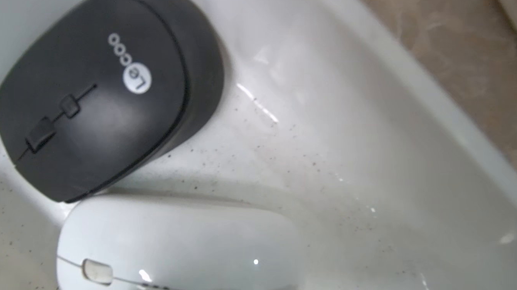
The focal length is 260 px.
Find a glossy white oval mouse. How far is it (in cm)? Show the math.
Position in the image: (181, 256)
Opposite edges: (57, 262), (302, 289)
Apparent span = sqrt((302 - 57)^2 + (289 - 262)^2) = 246 px
Physical span ≈ 10.6 cm
Distance = focal length * physical span / apparent span = 260 * 10.6 / 246 = 11.2 cm
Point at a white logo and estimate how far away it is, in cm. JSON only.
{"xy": [137, 79], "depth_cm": 9.4}
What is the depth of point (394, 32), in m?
0.124
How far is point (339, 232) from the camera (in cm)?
13.2
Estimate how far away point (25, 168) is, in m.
0.112
